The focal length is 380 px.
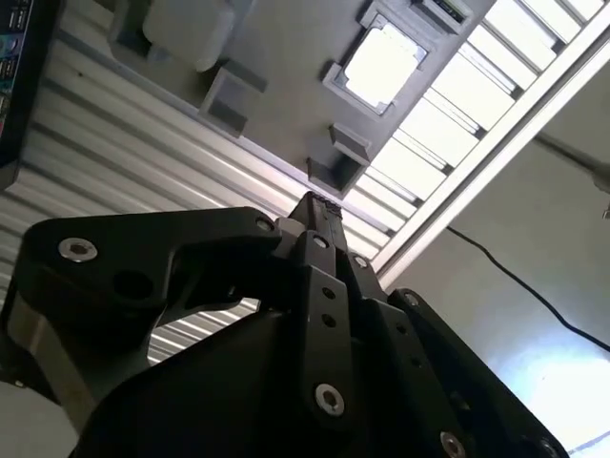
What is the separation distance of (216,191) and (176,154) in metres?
0.047

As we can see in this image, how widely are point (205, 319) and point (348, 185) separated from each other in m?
0.241

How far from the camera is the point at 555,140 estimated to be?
1.839 feet

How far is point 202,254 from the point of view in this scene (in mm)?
93

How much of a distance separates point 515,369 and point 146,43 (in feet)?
6.180

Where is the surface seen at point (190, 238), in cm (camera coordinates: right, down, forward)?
(-2.7, 0.2, 9.0)

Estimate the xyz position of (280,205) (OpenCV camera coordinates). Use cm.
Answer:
(-2.2, -2.1, 35.2)

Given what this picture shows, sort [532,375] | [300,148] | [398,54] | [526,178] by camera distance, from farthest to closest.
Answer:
1. [532,375]
2. [526,178]
3. [300,148]
4. [398,54]

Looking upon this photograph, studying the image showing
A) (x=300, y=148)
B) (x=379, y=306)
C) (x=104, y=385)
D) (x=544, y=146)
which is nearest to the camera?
(x=104, y=385)

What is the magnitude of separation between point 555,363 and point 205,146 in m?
1.879

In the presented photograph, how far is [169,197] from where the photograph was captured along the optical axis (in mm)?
346

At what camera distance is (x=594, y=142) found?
611 millimetres

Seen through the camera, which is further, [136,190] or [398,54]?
[136,190]

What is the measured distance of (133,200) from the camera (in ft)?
1.137

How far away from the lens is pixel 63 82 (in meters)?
0.292

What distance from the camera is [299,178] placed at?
1.123 ft

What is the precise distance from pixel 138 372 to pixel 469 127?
0.321 metres

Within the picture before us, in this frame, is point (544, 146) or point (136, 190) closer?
point (136, 190)

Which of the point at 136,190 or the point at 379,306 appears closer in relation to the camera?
the point at 379,306

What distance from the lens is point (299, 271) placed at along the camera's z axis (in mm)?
100

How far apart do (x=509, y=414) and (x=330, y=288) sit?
0.160 feet

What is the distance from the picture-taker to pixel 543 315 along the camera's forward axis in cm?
140.6

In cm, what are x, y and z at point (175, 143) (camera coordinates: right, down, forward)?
(-10.9, -7.2, 32.0)
